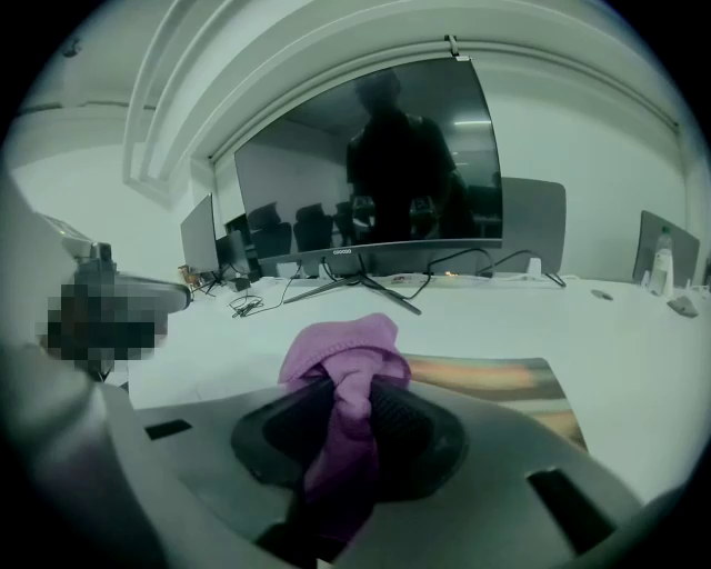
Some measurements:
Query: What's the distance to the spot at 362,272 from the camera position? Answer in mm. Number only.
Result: 445
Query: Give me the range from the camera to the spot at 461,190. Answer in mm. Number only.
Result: 222
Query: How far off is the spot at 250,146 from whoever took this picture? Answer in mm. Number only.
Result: 325
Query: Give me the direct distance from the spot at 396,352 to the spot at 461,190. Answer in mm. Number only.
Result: 274
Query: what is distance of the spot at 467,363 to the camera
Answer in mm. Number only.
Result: 155
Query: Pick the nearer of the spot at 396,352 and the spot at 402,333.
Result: spot at 396,352
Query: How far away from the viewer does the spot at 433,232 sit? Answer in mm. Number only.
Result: 269
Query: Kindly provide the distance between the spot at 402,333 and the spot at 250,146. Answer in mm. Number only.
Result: 574
